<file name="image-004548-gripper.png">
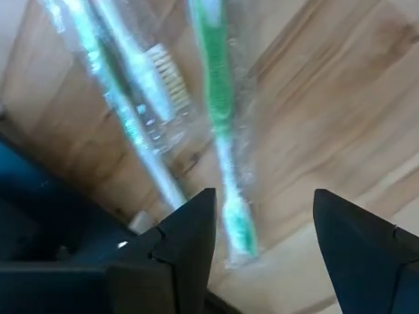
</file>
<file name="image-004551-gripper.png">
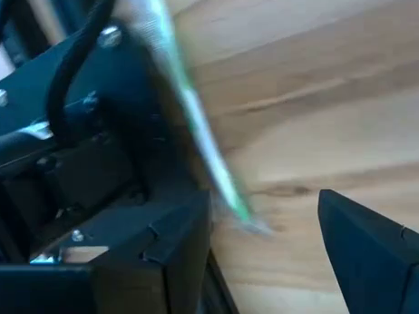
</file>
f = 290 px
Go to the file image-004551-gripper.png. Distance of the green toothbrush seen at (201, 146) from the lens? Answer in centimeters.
17.1 centimetres from the camera.
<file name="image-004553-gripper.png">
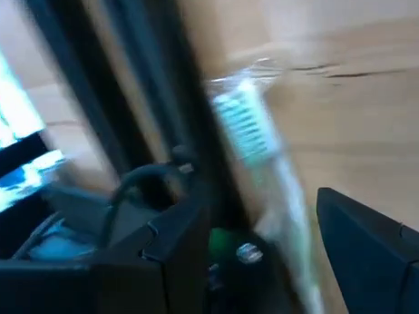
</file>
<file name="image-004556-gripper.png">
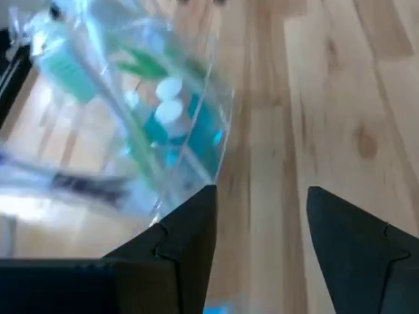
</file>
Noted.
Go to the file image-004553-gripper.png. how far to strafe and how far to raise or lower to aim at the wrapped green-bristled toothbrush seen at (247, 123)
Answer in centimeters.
0.5 centimetres to the left and 2.3 centimetres up should do it.
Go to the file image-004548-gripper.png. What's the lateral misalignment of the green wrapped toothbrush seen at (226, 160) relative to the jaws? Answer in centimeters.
My estimate is 1.5 centimetres to the left.
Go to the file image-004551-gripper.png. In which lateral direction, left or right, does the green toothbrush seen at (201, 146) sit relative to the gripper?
I'm going with left.
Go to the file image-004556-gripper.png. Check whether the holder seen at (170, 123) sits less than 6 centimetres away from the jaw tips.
No.
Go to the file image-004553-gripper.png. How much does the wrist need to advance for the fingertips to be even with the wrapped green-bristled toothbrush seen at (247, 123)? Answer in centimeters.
That'd be 3.1 centimetres.
